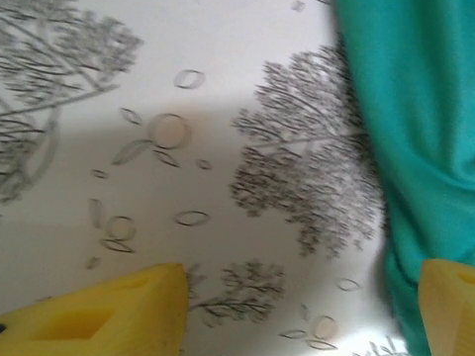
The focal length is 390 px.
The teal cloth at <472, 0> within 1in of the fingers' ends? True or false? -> False
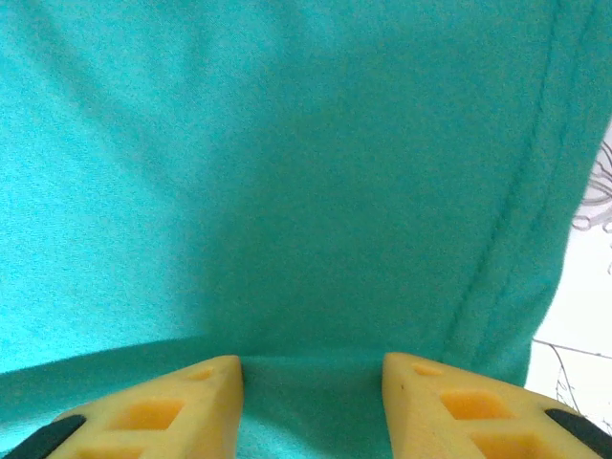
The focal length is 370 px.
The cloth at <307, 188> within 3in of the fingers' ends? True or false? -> True
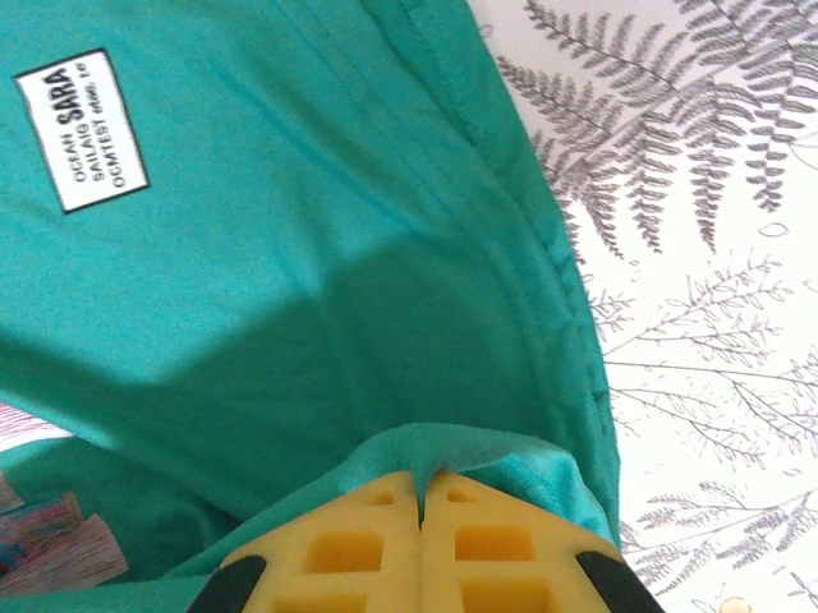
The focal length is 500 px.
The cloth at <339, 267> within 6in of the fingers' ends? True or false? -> True
